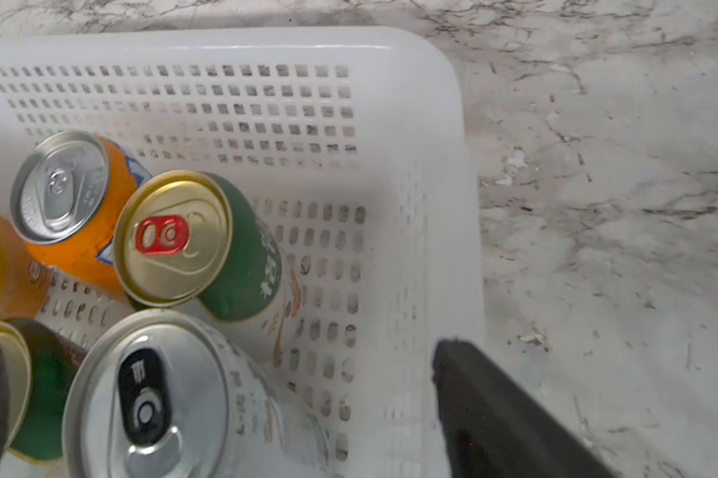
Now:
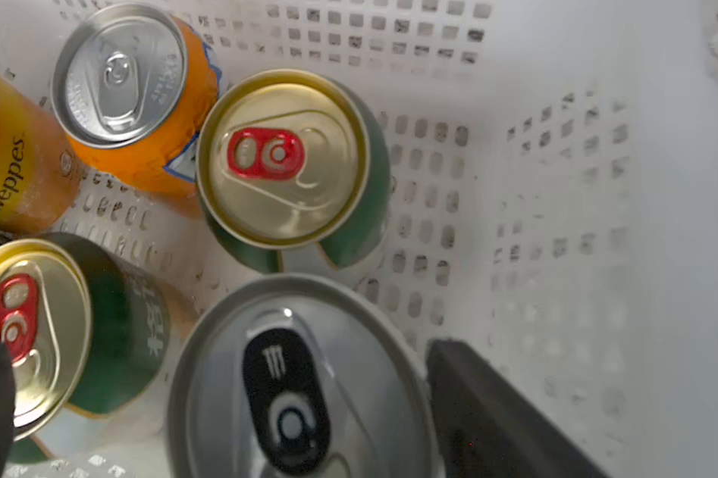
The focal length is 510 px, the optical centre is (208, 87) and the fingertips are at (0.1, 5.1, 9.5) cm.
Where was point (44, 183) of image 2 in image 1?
[14, 289]
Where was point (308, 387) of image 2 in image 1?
[158, 384]
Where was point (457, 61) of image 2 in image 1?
[343, 153]
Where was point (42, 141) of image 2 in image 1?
[12, 252]
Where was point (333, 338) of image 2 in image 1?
[178, 351]
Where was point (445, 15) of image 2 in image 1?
[322, 118]
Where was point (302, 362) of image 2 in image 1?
[156, 368]
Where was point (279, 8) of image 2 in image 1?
[202, 124]
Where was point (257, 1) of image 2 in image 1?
[184, 119]
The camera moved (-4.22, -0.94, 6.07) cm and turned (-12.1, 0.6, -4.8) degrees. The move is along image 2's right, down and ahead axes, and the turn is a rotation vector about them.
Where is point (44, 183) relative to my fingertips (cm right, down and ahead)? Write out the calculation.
Match in image 1: (14, 289)
Lens distortion: small
Corrected for the turn = (14, 289) rotated by (12.1, -0.6, 4.8) degrees = (8, 157)
Shift in x = 8 - 44 = -36 px
Pixels from centre = 8 - 208 = -200 px
Depth = (focal length * move right - pixels from centre * move ahead) / shift = (510 * (-4.22) - (-200) * 6.07) / (-36) = (-2152.2 - (-1214)) / (-36) = -938.2 / (-36) = 26.1 cm
Right of the camera ≈ -8.4 cm
Down from the camera ≈ 4.6 cm
Offset = (right, down, depth) - fingertips = (-8.4, 4.6, 26.1) - (0.1, 5.1, 9.5) = (-8.5, -0.5, 16.6) cm
Between the fingers? no
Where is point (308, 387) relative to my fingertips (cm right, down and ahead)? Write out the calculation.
Match in image 1: (158, 384)
Lens distortion: small
Corrected for the turn = (158, 384) rotated by (12.1, -0.6, 4.8) degrees = (139, 249)
Shift in x = 139 - 308 = -169 px
Pixels from centre = 139 - 208 = -69 px
Depth = (focal length * move right - pixels from centre * move ahead) / shift = (510 * (-4.22) - (-69) * 6.07) / (-169) = (-2152.2 - (-418.83)) / (-169) = -1733.37 / (-169) = 10.3 cm
Right of the camera ≈ 2.0 cm
Down from the camera ≈ 5.7 cm
Offset = (right, down, depth) - fingertips = (2.0, 5.7, 10.3) - (0.1, 5.1, 9.5) = (1.9, 0.6, 0.8) cm
Between the fingers? yes
